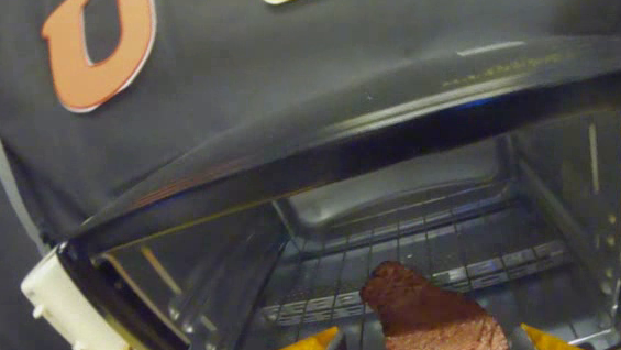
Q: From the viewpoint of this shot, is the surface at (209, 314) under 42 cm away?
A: Yes
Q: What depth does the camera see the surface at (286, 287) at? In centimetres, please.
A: 28
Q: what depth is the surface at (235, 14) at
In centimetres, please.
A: 47
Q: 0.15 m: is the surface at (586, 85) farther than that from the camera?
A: No
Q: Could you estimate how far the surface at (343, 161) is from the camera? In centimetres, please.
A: 10
